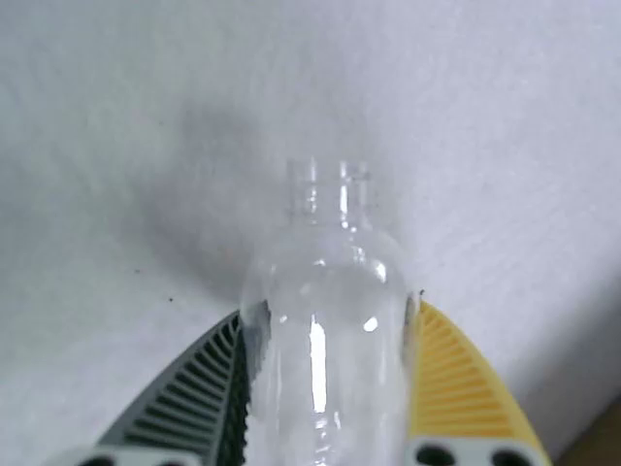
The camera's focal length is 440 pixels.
Quick sanity check: the surface at column 361, row 15 more than 5 cm out from the camera?
1. Yes 2. No
1. Yes
Which is the far one, the surface at column 186, row 390 or the uncapped bottle @ column 329, row 254?
1. the uncapped bottle @ column 329, row 254 2. the surface at column 186, row 390
1. the uncapped bottle @ column 329, row 254
Checking: how far is the surface at column 186, row 390 from the uncapped bottle @ column 329, row 254?
1. 2.2 cm 2. 1.1 cm 3. 0.5 cm 4. 4.6 cm
4. 4.6 cm
How far into the scene is the surface at column 351, row 129, counting from the camera?
1. 20.4 cm 2. 12.3 cm
2. 12.3 cm
I need to know which of the surface at column 240, row 40 and the surface at column 580, row 346 is farther from the camera.
1. the surface at column 240, row 40 2. the surface at column 580, row 346
2. the surface at column 580, row 346
how far away is the surface at column 181, row 188 from the camera in this shot
1. 5.5 cm 2. 2.5 cm 3. 11.8 cm
3. 11.8 cm
Can you tell how far the surface at column 339, row 97 is from the camera?
1. 5.6 cm 2. 56.2 cm 3. 12.1 cm 4. 26.1 cm
3. 12.1 cm
